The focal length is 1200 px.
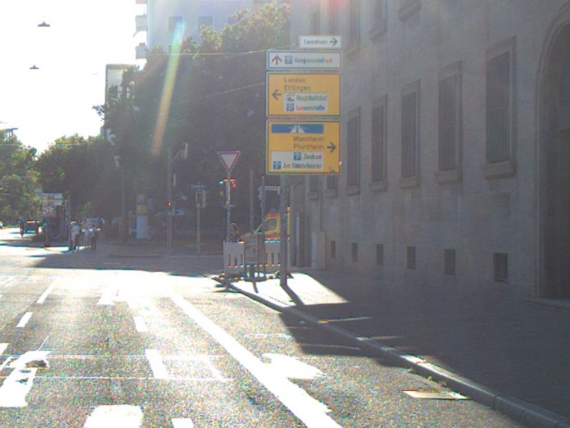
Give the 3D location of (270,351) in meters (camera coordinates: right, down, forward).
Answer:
(-0.18, 1.64, 15.07)

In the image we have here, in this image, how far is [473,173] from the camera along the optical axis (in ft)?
83.5

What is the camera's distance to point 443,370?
43.6 ft

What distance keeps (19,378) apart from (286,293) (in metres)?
15.2

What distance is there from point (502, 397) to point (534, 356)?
8.87 ft

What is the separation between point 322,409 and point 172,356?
4.34 m

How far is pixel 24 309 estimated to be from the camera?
21815 mm

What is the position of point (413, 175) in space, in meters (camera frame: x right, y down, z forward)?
(3.08, -0.89, 29.82)

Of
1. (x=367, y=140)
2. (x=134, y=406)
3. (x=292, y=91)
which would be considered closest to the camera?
(x=134, y=406)

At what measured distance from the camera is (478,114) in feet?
82.6

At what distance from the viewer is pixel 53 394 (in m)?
10.7

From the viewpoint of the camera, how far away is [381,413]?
10.3 m

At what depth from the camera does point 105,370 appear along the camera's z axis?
41.9ft

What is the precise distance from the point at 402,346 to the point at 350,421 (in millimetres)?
5690

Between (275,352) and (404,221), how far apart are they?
53.7ft

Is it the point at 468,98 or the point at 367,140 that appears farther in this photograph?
the point at 367,140

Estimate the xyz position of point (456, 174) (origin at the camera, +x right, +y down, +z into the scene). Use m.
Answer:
(3.63, -0.81, 26.30)

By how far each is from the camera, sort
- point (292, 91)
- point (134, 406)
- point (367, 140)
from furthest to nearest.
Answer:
point (367, 140), point (292, 91), point (134, 406)

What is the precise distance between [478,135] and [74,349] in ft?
41.3

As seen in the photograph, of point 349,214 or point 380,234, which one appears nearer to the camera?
point 380,234

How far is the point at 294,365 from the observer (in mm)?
13731

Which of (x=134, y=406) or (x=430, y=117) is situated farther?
(x=430, y=117)

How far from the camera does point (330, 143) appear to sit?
106 ft
